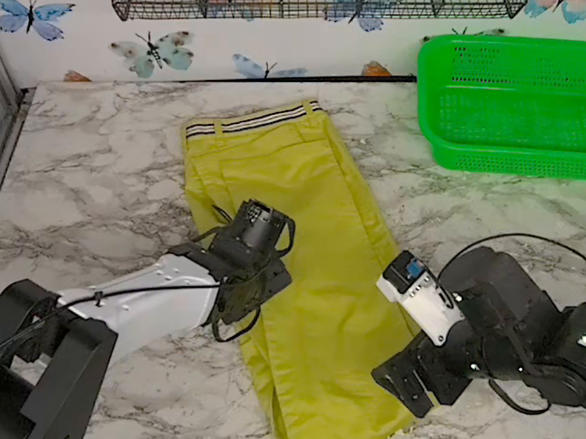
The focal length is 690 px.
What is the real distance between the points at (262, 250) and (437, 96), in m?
0.574
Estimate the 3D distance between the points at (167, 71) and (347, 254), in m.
0.498
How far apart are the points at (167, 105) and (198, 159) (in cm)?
16.7
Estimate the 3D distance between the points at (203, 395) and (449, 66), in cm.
68.8
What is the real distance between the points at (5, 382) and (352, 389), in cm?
48.6
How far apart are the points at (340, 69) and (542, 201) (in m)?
0.432
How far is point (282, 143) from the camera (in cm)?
112.7
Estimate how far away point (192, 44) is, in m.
1.206
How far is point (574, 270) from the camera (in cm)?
101.3
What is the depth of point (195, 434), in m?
0.863
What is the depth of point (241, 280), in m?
0.705
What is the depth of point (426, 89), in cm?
111.6
